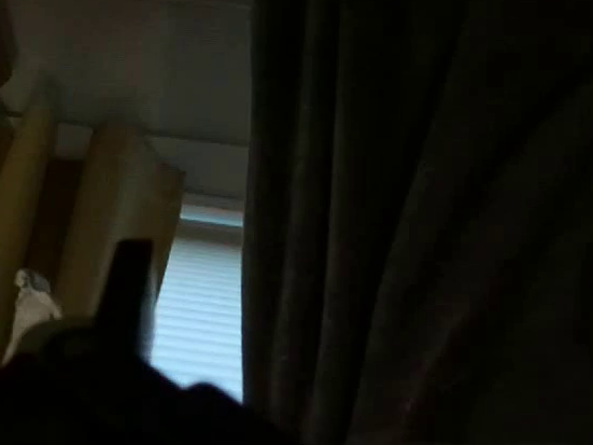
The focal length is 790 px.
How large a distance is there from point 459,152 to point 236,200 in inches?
38.49

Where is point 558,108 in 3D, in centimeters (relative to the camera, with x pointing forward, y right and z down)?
(43.7, 13.9, -6.2)

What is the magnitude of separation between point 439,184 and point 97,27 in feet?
3.758

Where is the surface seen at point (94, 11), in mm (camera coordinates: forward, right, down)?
(1444, -382, -398)

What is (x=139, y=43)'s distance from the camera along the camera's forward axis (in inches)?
56.58

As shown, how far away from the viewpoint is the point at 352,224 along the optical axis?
440 millimetres

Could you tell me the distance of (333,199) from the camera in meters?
0.451

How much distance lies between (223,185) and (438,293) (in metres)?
1.004

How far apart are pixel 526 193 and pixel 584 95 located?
60 millimetres

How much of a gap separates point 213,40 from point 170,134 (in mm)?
208

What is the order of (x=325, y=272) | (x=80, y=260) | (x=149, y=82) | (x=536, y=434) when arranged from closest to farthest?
(x=536, y=434)
(x=325, y=272)
(x=80, y=260)
(x=149, y=82)

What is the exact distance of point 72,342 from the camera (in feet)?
0.371

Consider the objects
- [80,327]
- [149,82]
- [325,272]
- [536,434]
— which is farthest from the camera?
[149,82]

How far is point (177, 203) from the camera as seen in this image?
1371 millimetres

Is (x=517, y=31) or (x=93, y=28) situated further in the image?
(x=93, y=28)

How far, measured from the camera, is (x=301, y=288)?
17.52 inches

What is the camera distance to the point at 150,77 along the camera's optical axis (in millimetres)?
1418

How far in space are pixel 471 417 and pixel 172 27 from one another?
3.919 feet

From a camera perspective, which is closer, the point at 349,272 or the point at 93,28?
the point at 349,272

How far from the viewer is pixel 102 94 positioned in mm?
1395

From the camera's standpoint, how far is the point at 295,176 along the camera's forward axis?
0.474 meters

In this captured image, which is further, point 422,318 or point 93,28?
point 93,28

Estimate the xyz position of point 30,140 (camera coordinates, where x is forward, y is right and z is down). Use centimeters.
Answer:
(123.0, -42.8, -13.1)
